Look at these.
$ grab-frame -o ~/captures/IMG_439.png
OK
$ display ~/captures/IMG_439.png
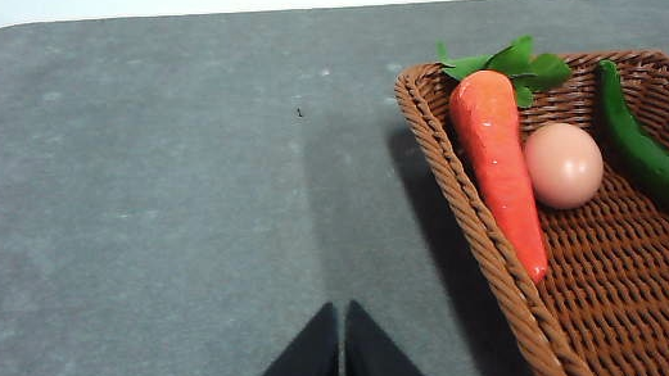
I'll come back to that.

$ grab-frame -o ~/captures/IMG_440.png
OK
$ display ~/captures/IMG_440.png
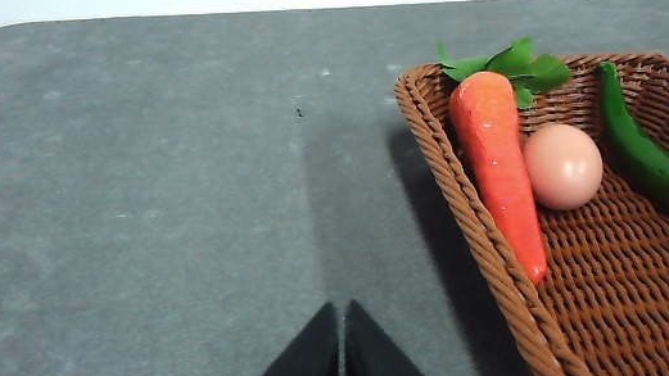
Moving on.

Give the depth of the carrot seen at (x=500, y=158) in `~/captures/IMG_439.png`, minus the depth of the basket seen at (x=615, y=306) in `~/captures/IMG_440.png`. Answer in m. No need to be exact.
0.04 m.
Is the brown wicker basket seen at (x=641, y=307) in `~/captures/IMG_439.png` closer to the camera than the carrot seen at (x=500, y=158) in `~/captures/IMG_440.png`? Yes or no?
Yes.
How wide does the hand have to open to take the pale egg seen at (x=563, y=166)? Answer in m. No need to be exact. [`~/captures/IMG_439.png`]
0.04 m.
